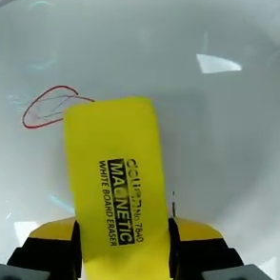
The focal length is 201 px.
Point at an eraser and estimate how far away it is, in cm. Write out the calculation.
Pixel: (115, 188)
Edge pixels: (74, 200), (165, 191)
Size in pixels = √((165 - 74)² + (200 - 191)²) = 91 px
Actual size ≈ 4.5 cm
Distance from the camera = focal length × actual size / size in pixels = 201 × 4.5 / 91 = 9.9 cm
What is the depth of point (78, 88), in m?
0.138
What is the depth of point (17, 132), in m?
0.133
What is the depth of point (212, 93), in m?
0.135
